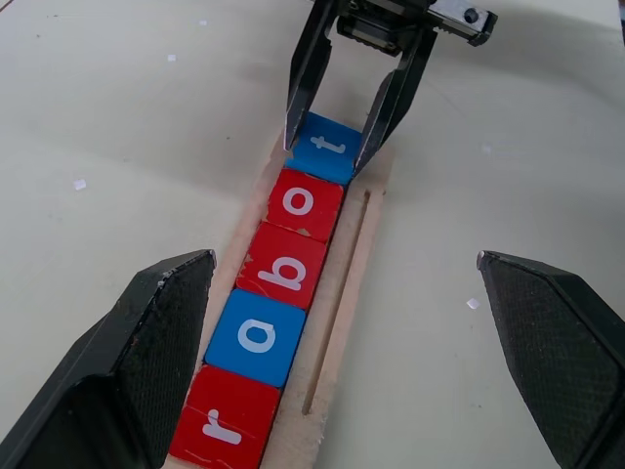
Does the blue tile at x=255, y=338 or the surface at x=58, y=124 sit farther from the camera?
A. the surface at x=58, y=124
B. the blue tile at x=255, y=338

A.

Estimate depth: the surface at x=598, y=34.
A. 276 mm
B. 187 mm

A.

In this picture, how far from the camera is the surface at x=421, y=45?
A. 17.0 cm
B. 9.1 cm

A.

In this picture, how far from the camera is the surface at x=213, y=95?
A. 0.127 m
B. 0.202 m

B.

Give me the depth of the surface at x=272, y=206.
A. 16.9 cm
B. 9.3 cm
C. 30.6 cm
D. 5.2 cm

A.

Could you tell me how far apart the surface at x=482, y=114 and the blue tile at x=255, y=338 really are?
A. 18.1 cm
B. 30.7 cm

A.

